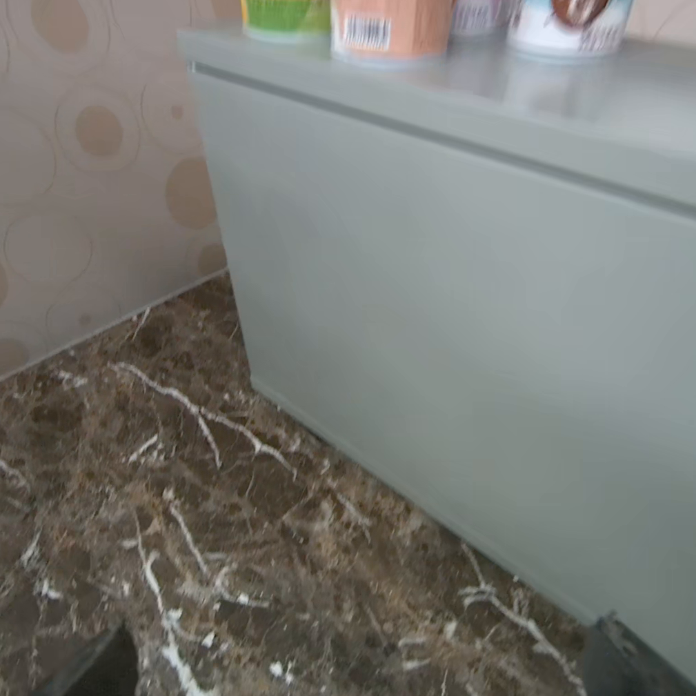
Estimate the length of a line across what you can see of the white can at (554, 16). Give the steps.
True size ≈ 6.7 cm
Edge pixels: (512, 16), (628, 16)
Size in the image = 628 − 512 = 116 px
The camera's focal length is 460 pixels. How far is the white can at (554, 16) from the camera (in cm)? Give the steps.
Depth = focal length × true size / size in the image = 460 × 6.7 / 116 = 26.6 cm
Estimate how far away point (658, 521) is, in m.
0.293
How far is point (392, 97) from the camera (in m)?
0.256
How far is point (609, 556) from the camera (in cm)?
33.7
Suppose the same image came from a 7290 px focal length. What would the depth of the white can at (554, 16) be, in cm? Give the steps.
Depth = focal length × true size / size in the image = 7290 × 6.7 / 116 = 421.1 cm
